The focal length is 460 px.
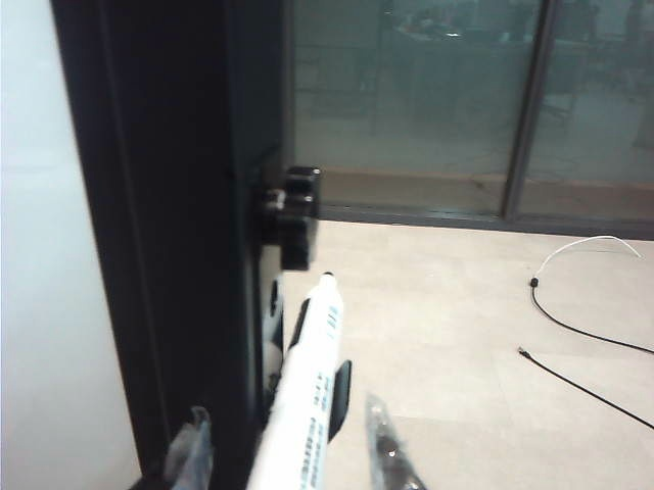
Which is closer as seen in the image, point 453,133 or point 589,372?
point 589,372

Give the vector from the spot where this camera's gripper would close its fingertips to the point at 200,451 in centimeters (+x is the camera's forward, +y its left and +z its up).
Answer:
(0.3, 1.9, -0.7)

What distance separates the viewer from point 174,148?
74mm

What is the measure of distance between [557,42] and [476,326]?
1161mm

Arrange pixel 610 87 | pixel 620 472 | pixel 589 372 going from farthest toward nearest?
pixel 610 87, pixel 589 372, pixel 620 472

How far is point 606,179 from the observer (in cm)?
204.8

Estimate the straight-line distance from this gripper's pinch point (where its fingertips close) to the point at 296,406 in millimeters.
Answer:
11

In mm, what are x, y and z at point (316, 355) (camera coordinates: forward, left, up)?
(123, 4, -30)

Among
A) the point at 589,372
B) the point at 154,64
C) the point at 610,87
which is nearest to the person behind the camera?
the point at 154,64

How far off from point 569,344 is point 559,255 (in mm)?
651

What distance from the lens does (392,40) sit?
1.84m

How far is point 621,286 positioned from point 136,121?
2.08 metres

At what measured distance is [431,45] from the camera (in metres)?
1.84

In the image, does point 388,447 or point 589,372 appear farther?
point 589,372

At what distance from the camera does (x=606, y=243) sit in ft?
7.04

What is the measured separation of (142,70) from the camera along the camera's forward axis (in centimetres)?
6.9

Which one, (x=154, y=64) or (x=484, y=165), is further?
(x=484, y=165)

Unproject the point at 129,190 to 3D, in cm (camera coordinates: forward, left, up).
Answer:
(8.0, 3.5, 0.9)

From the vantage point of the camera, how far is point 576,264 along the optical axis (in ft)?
6.40

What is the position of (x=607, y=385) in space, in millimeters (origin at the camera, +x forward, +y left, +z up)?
(1310, -771, -399)

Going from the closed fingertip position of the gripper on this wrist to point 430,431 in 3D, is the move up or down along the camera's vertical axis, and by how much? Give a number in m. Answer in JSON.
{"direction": "down", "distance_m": 0.421}

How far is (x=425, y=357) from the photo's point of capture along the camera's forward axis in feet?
4.52

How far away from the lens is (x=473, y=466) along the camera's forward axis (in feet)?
3.46

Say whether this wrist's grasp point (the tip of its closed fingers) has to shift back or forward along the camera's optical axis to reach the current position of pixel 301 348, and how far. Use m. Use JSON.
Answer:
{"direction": "forward", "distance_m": 0.030}

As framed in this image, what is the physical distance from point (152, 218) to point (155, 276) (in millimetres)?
12

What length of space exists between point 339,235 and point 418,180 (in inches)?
17.14

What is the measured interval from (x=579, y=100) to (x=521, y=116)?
23.4cm
